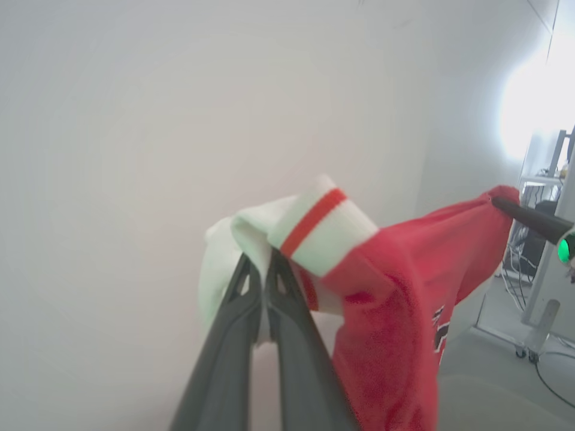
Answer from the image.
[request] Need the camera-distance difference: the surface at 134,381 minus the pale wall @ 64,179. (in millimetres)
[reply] 70 millimeters.
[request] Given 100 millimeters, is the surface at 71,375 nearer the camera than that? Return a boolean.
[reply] False
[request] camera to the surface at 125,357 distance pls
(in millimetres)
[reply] 267 millimeters.
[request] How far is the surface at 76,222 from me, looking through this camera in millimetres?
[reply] 219 millimeters.
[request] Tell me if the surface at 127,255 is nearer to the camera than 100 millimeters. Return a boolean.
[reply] False
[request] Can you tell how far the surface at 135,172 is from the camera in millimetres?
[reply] 234 millimeters.
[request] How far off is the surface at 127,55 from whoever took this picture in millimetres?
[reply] 209 millimeters.
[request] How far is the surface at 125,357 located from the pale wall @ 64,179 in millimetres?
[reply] 172 millimeters.
